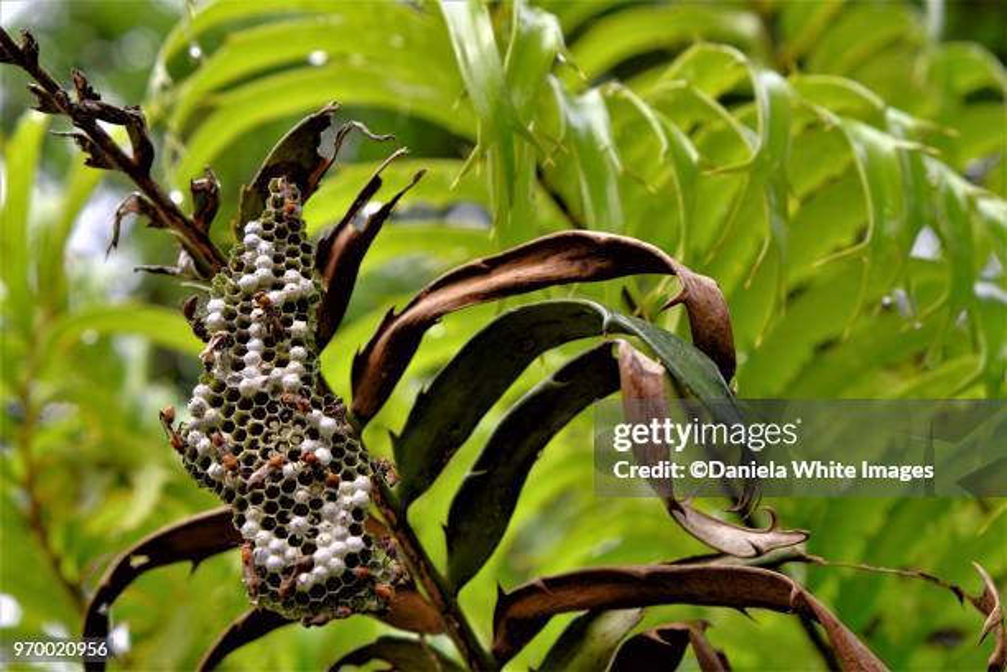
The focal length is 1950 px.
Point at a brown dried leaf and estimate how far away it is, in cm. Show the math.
Location: (520, 280)
Edges: (359, 353), (711, 280)
Size in the image = √((711 − 359)² + (353 − 280)²) = 359 px
Physical size ≈ 11.5 cm
Depth = focal length × physical size / size in the image = 1950 × 11.5 / 359 = 62.5 cm
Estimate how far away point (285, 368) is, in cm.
61.8
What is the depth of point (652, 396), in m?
0.562
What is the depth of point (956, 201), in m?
0.856
